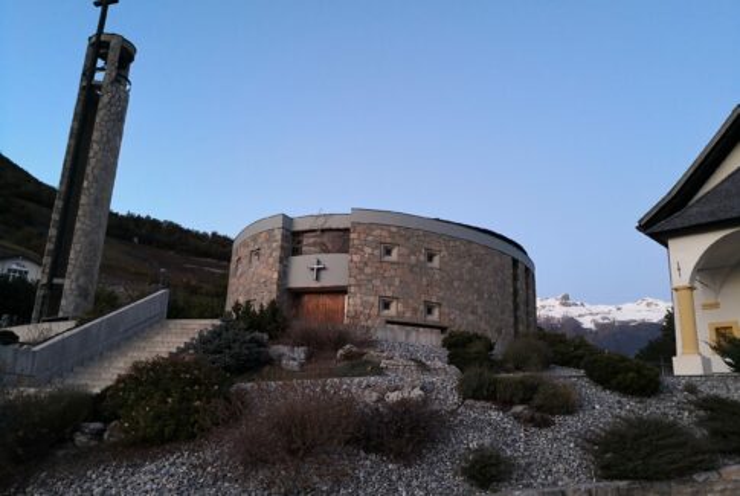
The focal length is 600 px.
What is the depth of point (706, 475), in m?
8.18
